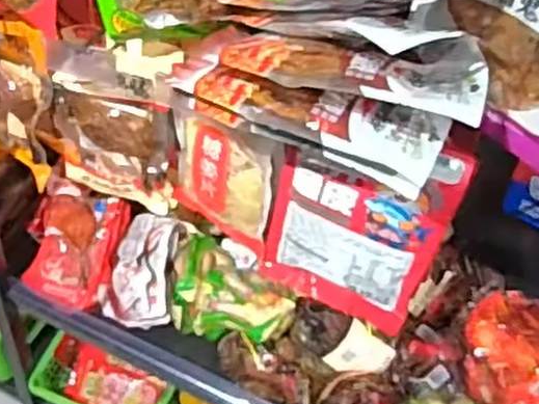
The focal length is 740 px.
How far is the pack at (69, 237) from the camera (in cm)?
123.5
